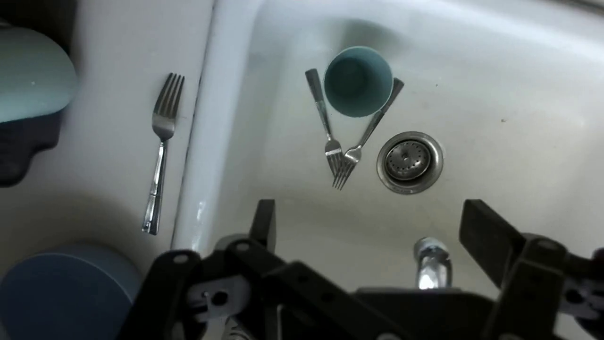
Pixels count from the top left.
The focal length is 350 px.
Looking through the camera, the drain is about 61.6 cm away.
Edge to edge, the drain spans 11.6 cm.
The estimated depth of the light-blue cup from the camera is 53.5 cm.
